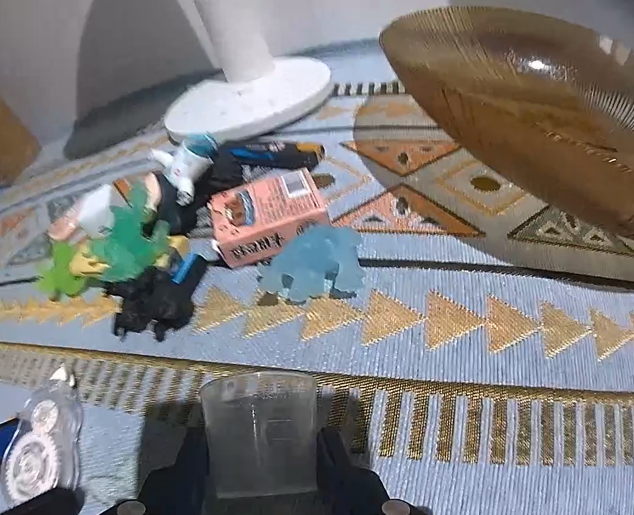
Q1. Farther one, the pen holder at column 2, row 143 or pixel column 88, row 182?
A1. pen holder at column 2, row 143

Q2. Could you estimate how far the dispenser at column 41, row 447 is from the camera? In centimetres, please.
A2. 12.0

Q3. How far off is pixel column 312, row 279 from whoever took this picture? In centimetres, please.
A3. 16.7

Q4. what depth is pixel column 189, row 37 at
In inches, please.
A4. 14.6

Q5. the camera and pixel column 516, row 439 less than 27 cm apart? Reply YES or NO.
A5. YES

